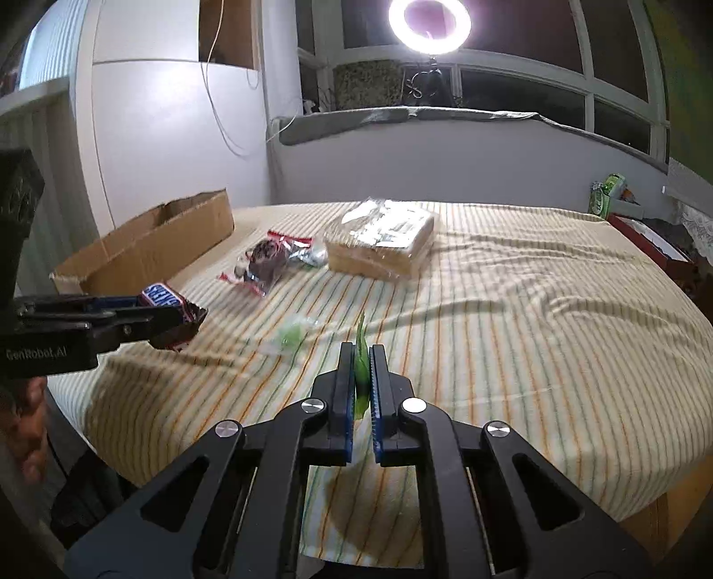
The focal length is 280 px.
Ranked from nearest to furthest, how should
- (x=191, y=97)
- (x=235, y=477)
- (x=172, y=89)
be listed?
(x=235, y=477) < (x=172, y=89) < (x=191, y=97)

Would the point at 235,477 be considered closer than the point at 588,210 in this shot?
Yes

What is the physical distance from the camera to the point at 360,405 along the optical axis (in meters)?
0.098

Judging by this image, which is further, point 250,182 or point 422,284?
point 250,182

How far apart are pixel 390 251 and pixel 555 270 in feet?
0.540

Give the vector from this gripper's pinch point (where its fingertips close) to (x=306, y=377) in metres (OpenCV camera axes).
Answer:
(-0.029, 0.016, 0.014)

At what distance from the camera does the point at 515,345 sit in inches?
5.71

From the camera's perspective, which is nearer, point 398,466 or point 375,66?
point 398,466

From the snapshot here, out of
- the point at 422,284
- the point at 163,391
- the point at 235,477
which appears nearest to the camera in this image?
the point at 235,477

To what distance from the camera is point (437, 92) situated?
1.132 metres

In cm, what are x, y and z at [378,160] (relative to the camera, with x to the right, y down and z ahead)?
(6.4, -36.4, 76.7)

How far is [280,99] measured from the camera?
79.5 centimetres

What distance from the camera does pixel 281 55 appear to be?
73.0cm

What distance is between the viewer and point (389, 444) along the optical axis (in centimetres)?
6.5

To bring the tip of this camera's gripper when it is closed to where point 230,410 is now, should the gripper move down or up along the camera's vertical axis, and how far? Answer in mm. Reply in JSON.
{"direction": "down", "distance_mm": 31}

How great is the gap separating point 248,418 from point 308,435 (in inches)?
2.76

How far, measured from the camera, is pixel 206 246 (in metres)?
0.316

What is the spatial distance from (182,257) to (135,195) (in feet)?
0.852

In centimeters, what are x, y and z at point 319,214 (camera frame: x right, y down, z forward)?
(-5.5, -10.0, 39.5)

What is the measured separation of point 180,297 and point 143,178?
43.5 cm

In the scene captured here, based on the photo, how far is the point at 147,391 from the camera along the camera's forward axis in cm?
12.8

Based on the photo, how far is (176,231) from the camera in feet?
0.837

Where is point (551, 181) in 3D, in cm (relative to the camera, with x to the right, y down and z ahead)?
(60.8, -31.4, 66.1)

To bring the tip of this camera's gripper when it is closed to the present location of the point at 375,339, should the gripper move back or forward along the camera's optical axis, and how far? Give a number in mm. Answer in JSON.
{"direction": "forward", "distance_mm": 36}

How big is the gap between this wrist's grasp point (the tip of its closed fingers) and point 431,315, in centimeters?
7.0

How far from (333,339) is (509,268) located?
0.566 ft

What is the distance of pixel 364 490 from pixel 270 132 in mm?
942
